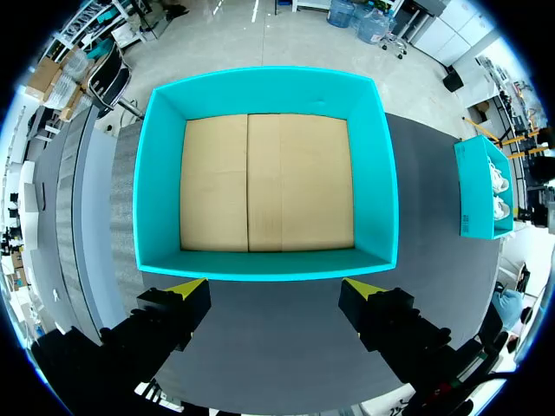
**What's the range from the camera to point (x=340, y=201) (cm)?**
34.7 cm

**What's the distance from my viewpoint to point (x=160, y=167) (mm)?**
270 mm

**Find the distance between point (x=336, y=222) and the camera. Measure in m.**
0.346 m

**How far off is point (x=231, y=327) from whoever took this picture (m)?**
0.345 m

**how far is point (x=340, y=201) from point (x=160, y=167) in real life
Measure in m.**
0.343 m

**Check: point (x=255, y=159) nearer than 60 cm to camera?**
yes

